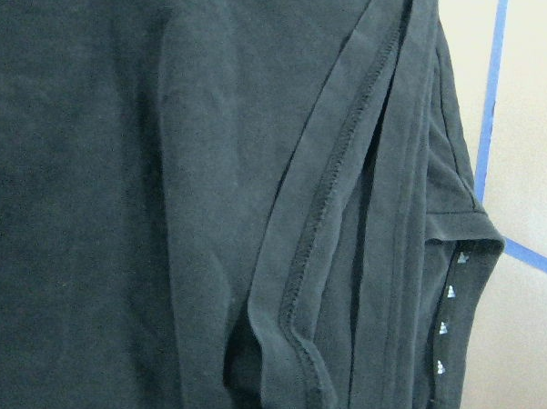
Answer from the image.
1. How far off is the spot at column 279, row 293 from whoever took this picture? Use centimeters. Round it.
17 cm
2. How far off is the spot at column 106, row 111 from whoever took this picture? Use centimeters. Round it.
15 cm
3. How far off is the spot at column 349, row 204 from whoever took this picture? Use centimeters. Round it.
20 cm
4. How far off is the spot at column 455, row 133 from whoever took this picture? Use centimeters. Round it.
25 cm
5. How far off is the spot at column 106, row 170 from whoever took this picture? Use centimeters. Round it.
15 cm
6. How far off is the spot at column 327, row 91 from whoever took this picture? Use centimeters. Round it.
20 cm
